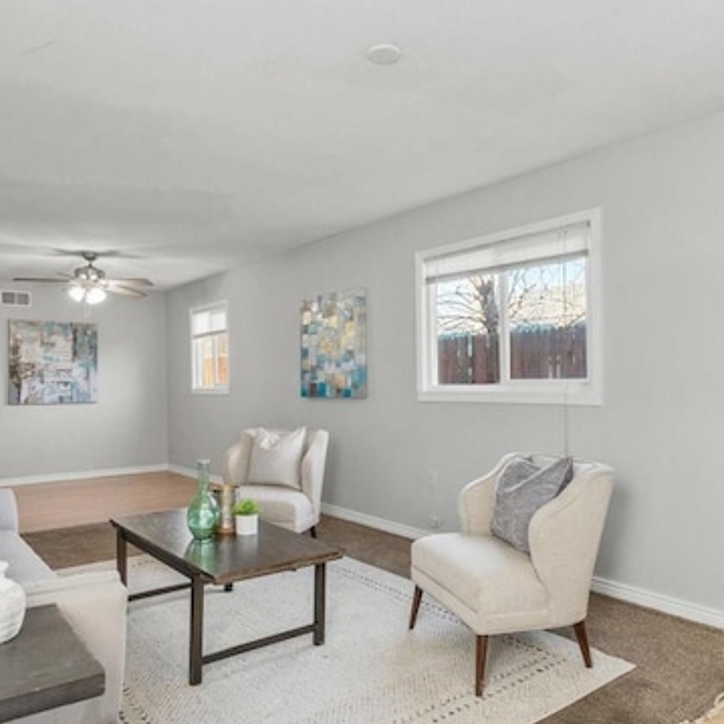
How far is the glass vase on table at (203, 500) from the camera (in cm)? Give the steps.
Endpoints: (203, 459), (203, 540)
Actual size: about 37.7 cm
Apparent size = 540 - 459 = 81 px
Focal length: about 640 px
Depth = focal length * actual size / apparent size = 640 * 37.7 / 81 = 297.9 cm
